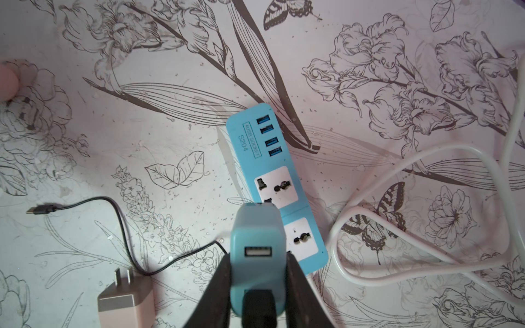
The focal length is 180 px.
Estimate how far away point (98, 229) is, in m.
0.20
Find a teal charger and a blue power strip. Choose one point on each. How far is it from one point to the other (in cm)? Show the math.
Teal charger: pixel (257, 249), depth ≈ 8.6 cm
Blue power strip: pixel (252, 126), depth ≈ 17.8 cm
Gap in the image plane ≈ 6.9 cm
Depth gap = 17.8 - 8.6 = 9.2 cm
Total distance = √(gap in the image plane² + depth gap²) = √(6.9² + 9.2²) = 11.5 cm
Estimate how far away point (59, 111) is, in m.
0.20
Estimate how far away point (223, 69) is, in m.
0.21
